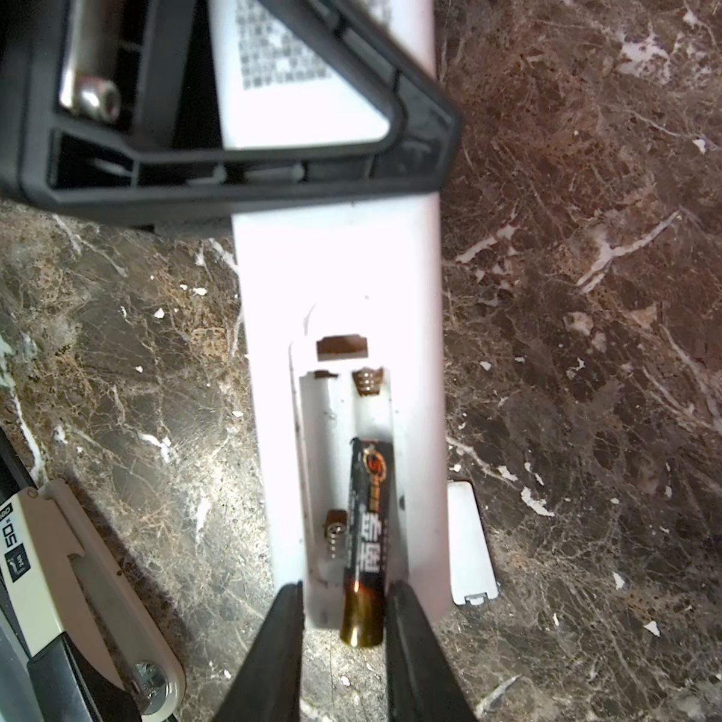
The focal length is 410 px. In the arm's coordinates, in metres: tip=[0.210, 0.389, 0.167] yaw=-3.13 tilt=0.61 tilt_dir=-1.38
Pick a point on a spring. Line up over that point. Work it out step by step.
Spring: pixel (367, 381)
Going straight down, the gripper lands at: (337, 606)
Offset right in the image: about 0.008 m
Offset up in the image: about 0.050 m
Image right, in the arm's axes = (cos(yaw), sin(yaw)) = (cos(-3.13), sin(-3.13)) = (-1.000, -0.012)
Image up, in the arm's axes = (-sin(yaw), cos(yaw)) = (0.012, -1.000)
Move = offset right * image right + offset up * image up = 0.008 * (-1.000, -0.012) + 0.050 * (0.012, -1.000) = (-0.007, -0.050) m
Target = tip + move = (0.210, 0.389) + (-0.007, -0.050) = (0.203, 0.339) m
Distance to move = sqrt((-0.007)^2 + (-0.050)^2) = 0.050 m
Lined up before the move (within 0.02 m)? 0.050 >= 0.02, so no
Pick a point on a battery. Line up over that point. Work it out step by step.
Battery: pixel (366, 531)
Going straight down, the gripper lands at: (337, 606)
Offset right in the image: about 0.007 m
Offset up in the image: about 0.017 m
Image right, in the arm's axes = (cos(yaw), sin(yaw)) = (cos(-3.13), sin(-3.13)) = (-1.000, -0.012)
Image up, in the arm's axes = (-sin(yaw), cos(yaw)) = (0.012, -1.000)
Move = offset right * image right + offset up * image up = 0.007 * (-1.000, -0.012) + 0.017 * (0.012, -1.000) = (-0.007, -0.017) m
Target = tip + move = (0.210, 0.389) + (-0.007, -0.017) = (0.203, 0.372) m
Distance to move = sqrt((-0.007)^2 + (-0.017)^2) = 0.018 m
Lined up before the move (within 0.02 m)? 0.018 < 0.02, so yes
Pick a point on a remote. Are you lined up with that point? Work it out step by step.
Remote: pixel (334, 281)
Going straight down, the gripper lands at: (337, 606)
Offset right in the image: about 0.001 m
Offset up in the image: about 0.069 m
Image right, in the arm's axes = (cos(yaw), sin(yaw)) = (cos(-3.13), sin(-3.13)) = (-1.000, -0.012)
Image up, in the arm's axes = (-sin(yaw), cos(yaw)) = (0.012, -1.000)
Move = offset right * image right + offset up * image up = 0.001 * (-1.000, -0.012) + 0.069 * (0.012, -1.000) = (0.000, -0.069) m
Target = tip + move = (0.210, 0.389) + (0.000, -0.069) = (0.210, 0.320) m
Distance to move = sqrt(0.000^2 + (-0.069)^2) = 0.069 m
Lined up (within 0.02 m)? 0.069 >= 0.02, so no
